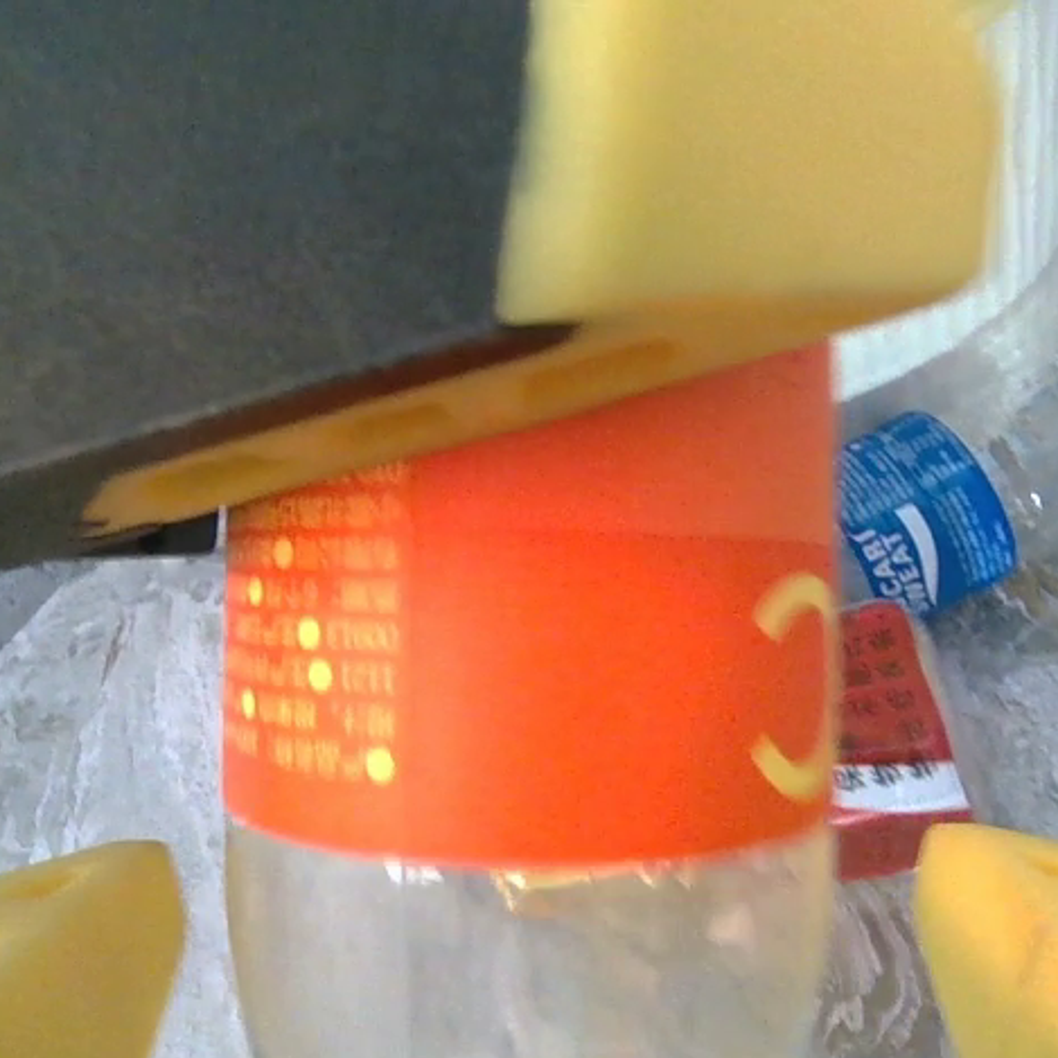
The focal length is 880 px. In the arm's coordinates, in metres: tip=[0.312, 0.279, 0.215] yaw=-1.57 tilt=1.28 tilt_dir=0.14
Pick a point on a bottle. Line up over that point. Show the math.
Bottle: at (531, 666)
Spot straight below the gripper: (547, 875)
Offset right in the image ~ 0.015 m
Offset up in the image ~ -0.002 m
Image right, in the arm's axes = (cos(yaw), sin(yaw)) = (cos(-1.57), sin(-1.57)) = (0.001, -1.000)
Image up, in the arm's axes = (-sin(yaw), cos(yaw)) = (1.000, 0.001)
Move = offset right * image right + offset up * image up = 0.015 * (0.001, -1.000) + (-0.002) * (1.000, 0.001) = (-0.002, -0.015) m
Target = tip + move = (0.312, 0.279) + (-0.002, -0.015) = (0.310, 0.264) m
Distance to move = sqrt((-0.002)**2 + (-0.015)**2) = 0.015 m
Lined up before the move (within 0.02 m)? 0.015 < 0.02, so yes
